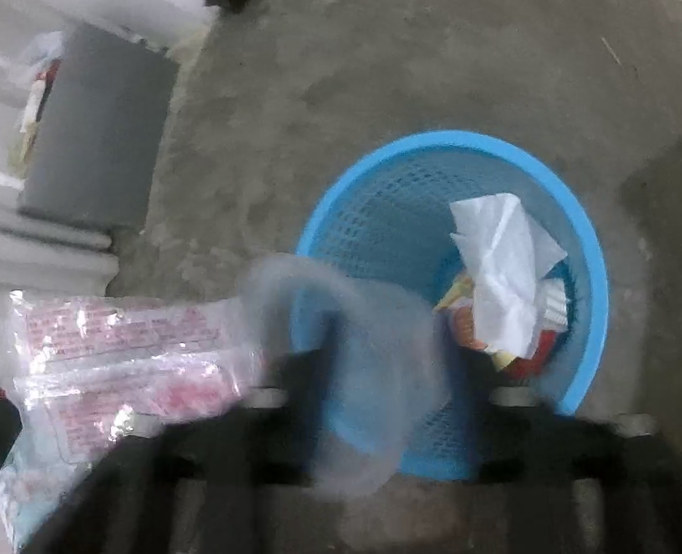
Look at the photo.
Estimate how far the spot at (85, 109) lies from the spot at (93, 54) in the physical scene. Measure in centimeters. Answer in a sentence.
Taking depth into account, the spot at (93, 54) and the spot at (85, 109) are 16.5 cm apart.

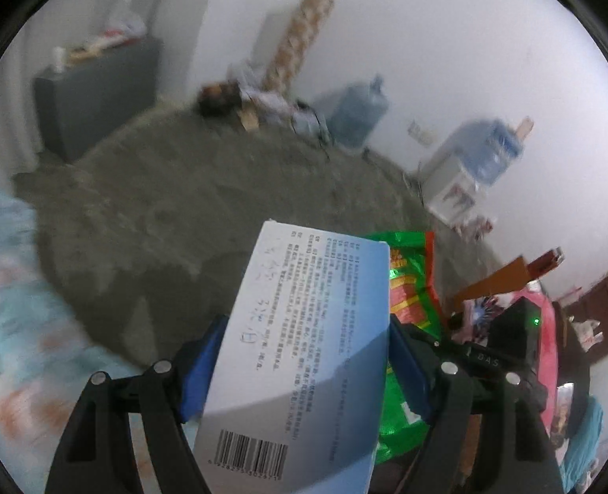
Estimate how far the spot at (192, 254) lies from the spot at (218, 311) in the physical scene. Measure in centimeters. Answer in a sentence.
Taking depth into account, the spot at (218, 311) and the spot at (192, 254) are 18.5 cm apart.

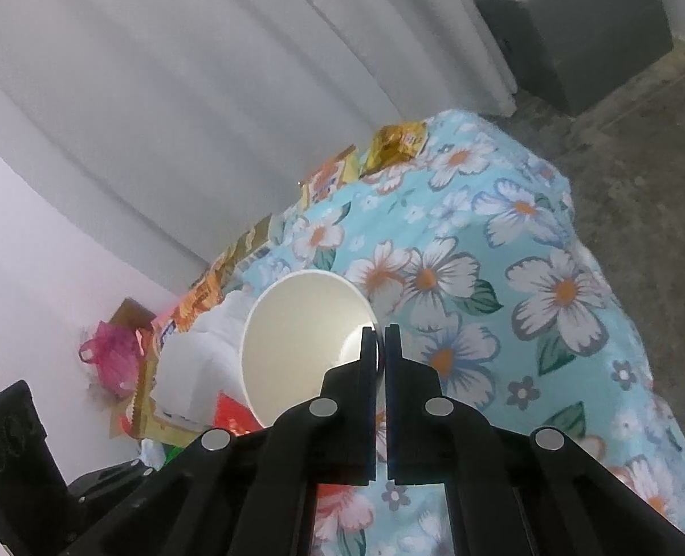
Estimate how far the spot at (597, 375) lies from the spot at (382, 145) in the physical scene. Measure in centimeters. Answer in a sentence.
Taking depth into account, the spot at (382, 145) and the spot at (597, 375) are 31.0 cm apart.

